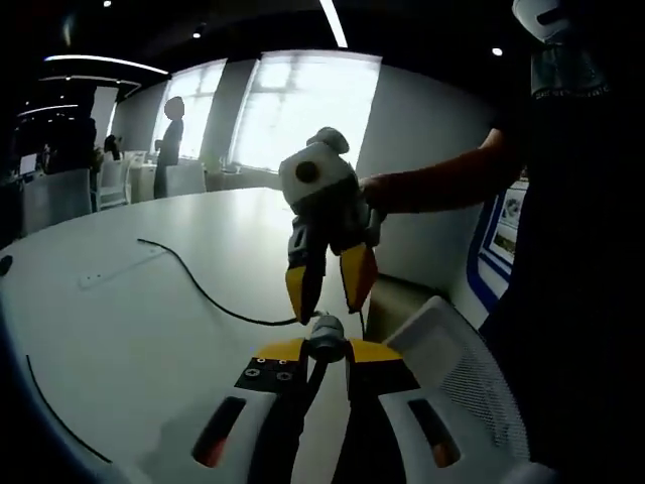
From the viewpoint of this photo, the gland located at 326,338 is 10.5cm away.
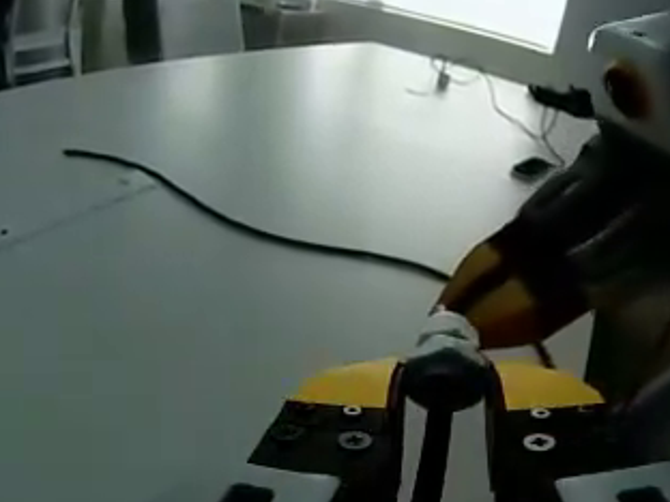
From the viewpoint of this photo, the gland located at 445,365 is 10.8cm away.
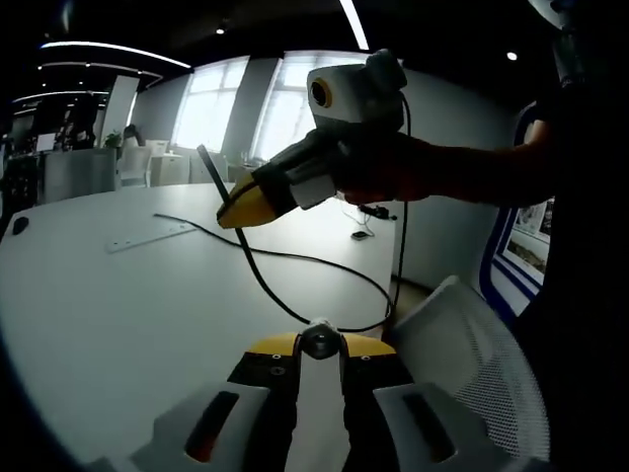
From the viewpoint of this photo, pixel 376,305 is 46.2cm away.
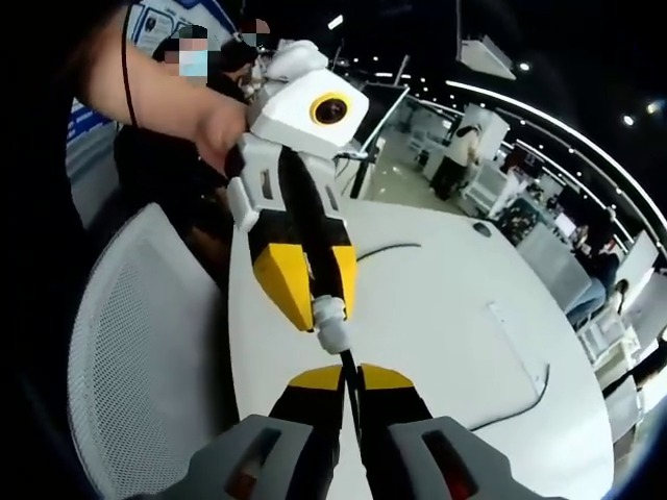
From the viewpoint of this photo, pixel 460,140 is 274.9cm away.
